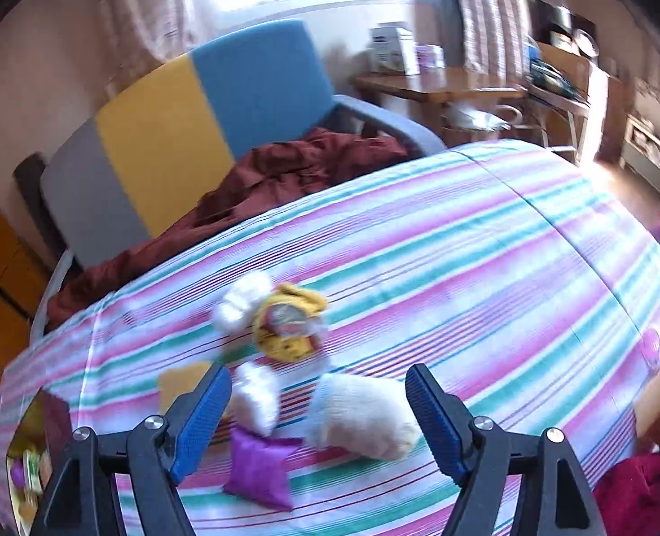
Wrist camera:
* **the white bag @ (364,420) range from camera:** 15.3 centimeters
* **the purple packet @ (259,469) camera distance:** 14.8 centimeters
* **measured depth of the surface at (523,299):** 22.0 centimeters
